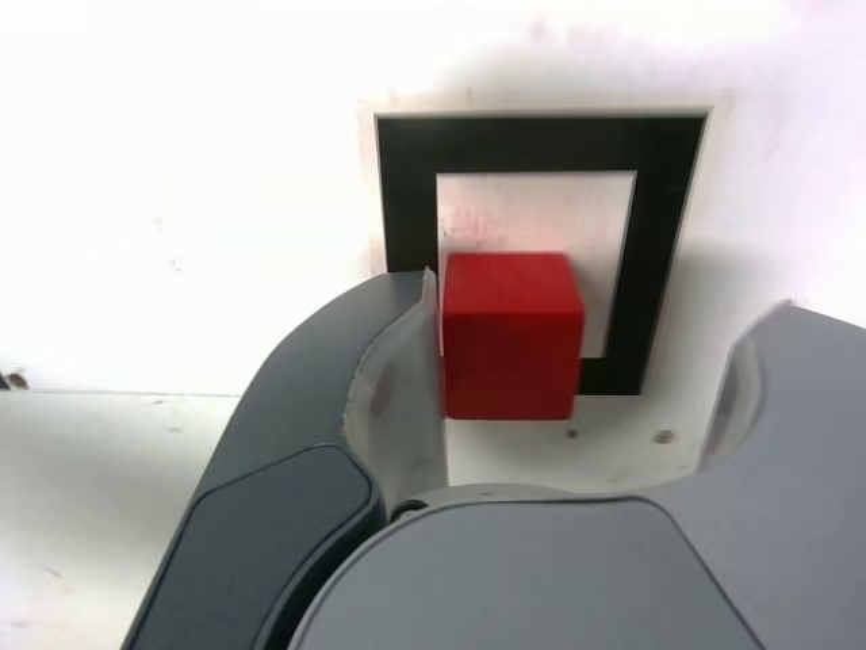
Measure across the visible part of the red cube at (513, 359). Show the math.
Actual size ≈ 5.4 cm
Edge pixels: (513, 253), (513, 419)
Size in pixels = 419 - 253 = 166 px
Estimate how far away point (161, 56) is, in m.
0.15
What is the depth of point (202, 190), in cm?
17.3
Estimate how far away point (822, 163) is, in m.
0.16
